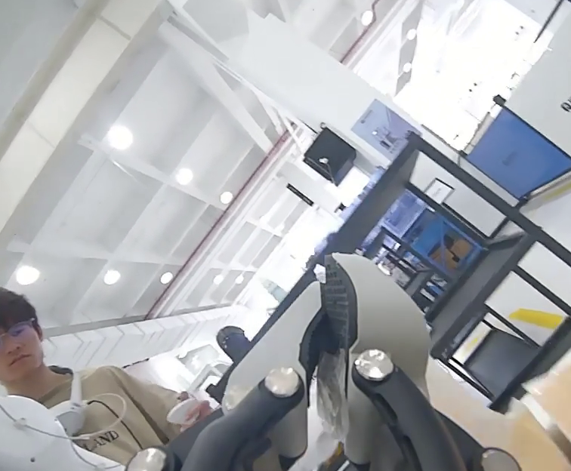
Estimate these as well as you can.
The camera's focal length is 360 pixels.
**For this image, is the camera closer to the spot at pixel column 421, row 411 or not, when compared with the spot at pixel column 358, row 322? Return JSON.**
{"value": true}

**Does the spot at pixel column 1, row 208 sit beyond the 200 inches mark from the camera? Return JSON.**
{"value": false}

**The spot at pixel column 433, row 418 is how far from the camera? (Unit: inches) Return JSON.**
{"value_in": 2.7}

